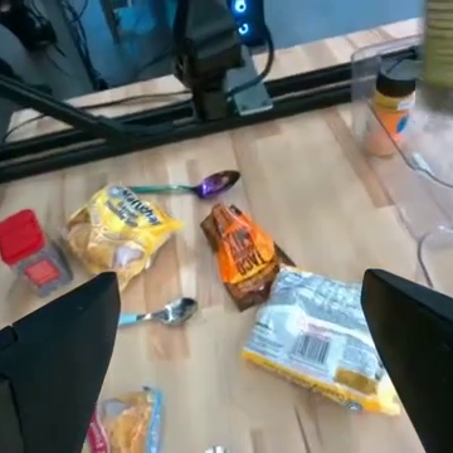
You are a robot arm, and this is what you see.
Would the gripper have to move left or right to meet the black lid located at (397, 77)?
right
Would the gripper have to move left or right to meet the small orange-brown packet located at (252, 257)?
right
How far forward must the end effector still travel before its fingertips draw even with the black lid located at (397, 77)? (in mm)
386
Along the approach direction, how far must the gripper still advance to reach the small orange-brown packet located at (252, 257)? (in mm)
321
